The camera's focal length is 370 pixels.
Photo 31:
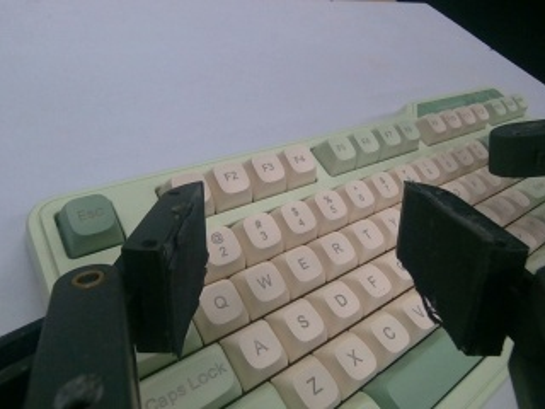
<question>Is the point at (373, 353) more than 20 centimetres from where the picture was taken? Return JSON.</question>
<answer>{"answer": false}</answer>
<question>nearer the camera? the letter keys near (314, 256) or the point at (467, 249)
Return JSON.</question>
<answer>{"answer": "point at (467, 249)"}</answer>
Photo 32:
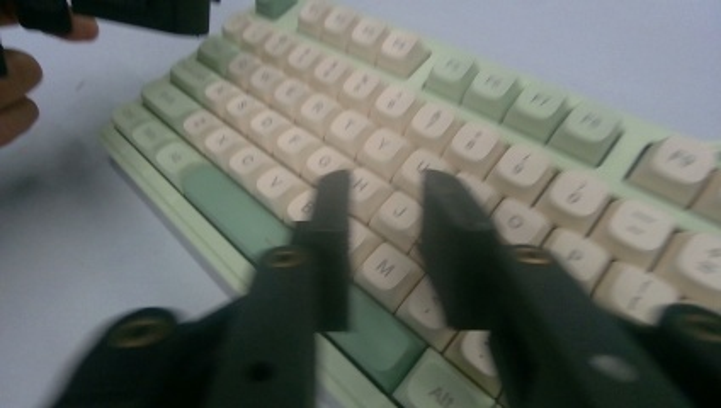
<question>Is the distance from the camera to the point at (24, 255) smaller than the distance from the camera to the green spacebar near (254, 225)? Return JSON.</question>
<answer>{"answer": false}</answer>
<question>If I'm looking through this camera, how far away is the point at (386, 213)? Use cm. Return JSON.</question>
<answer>{"answer_cm": 13.0}</answer>
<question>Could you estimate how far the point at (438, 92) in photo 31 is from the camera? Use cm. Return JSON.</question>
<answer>{"answer_cm": 36.3}</answer>
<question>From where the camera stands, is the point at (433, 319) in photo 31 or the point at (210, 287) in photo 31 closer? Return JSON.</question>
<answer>{"answer": "point at (210, 287) in photo 31"}</answer>
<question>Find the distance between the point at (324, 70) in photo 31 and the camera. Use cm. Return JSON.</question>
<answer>{"answer_cm": 32.5}</answer>
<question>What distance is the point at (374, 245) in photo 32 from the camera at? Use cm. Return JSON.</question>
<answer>{"answer_cm": 12.6}</answer>
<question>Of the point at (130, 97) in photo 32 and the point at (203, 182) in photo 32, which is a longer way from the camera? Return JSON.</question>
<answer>{"answer": "point at (130, 97) in photo 32"}</answer>
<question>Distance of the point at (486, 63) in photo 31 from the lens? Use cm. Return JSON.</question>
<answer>{"answer_cm": 45.3}</answer>
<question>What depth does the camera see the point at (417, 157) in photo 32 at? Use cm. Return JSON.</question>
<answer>{"answer_cm": 13.8}</answer>
